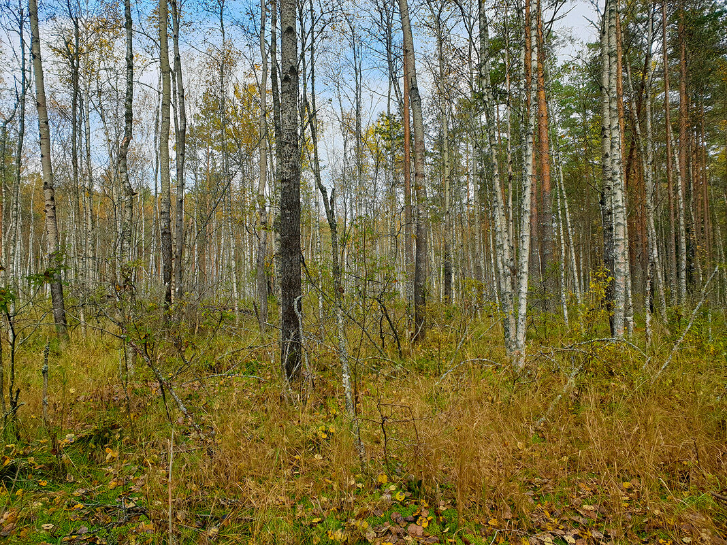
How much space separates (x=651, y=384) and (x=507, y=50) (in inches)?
215

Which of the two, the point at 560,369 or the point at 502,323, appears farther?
the point at 502,323

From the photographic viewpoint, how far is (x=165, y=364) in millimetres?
4879

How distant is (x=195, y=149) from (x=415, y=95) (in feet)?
45.6

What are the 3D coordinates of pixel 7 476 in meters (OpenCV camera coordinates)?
(-2.68, 1.53, 2.43)

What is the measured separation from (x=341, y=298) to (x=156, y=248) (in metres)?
15.3

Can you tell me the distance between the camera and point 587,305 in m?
4.39

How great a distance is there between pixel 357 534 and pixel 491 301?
6986 mm

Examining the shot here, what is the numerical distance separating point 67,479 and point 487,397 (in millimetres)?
3935

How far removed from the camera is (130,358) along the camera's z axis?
4473mm

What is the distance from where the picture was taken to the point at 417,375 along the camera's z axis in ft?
15.4

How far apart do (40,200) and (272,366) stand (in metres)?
30.1

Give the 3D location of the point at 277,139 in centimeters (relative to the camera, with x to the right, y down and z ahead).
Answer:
(-149, -230, 561)

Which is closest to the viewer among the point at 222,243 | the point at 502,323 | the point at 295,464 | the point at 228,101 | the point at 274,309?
the point at 295,464

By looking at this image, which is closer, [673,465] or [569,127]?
[673,465]

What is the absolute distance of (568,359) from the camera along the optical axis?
492cm

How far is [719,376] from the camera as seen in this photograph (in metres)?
3.73

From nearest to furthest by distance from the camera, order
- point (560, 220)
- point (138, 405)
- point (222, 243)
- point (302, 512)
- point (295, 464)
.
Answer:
1. point (302, 512)
2. point (295, 464)
3. point (138, 405)
4. point (560, 220)
5. point (222, 243)

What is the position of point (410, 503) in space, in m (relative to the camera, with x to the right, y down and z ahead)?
(0.35, 1.70, 2.38)

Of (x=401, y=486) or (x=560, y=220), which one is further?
(x=560, y=220)

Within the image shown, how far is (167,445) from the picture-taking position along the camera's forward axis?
3012 millimetres

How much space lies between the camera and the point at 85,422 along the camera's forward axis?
3238 millimetres

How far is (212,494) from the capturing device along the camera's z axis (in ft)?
7.82
